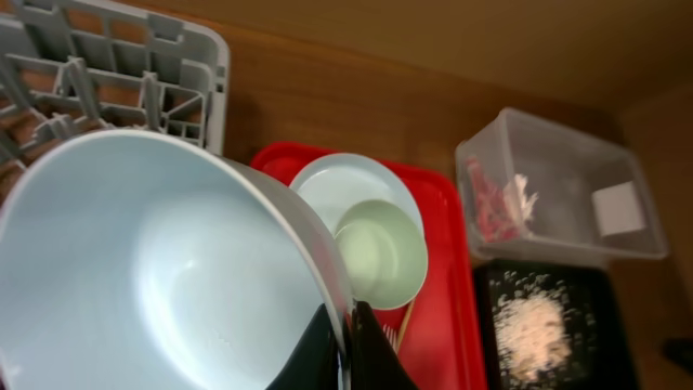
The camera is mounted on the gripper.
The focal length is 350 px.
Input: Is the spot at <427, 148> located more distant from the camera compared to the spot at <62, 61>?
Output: yes
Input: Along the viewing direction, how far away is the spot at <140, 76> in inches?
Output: 14.5 inches
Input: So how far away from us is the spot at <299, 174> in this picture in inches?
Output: 15.5 inches
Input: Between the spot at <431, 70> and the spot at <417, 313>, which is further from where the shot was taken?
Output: the spot at <431, 70>
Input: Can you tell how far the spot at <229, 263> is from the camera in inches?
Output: 4.8 inches
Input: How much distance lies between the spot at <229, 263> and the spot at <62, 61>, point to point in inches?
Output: 14.1 inches
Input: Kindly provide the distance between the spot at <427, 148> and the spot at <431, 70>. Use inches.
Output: 6.2 inches
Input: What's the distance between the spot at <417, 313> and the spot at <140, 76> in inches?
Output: 16.2 inches
